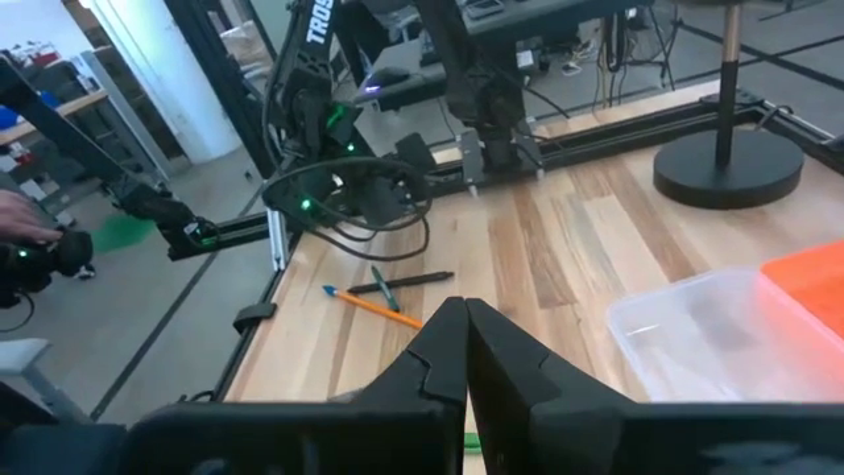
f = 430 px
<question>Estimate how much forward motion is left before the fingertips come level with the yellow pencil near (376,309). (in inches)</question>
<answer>14.3</answer>
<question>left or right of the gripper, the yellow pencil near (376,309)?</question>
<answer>left</answer>
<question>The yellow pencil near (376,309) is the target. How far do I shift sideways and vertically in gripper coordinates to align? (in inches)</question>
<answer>left by 2.7, then down by 8.1</answer>
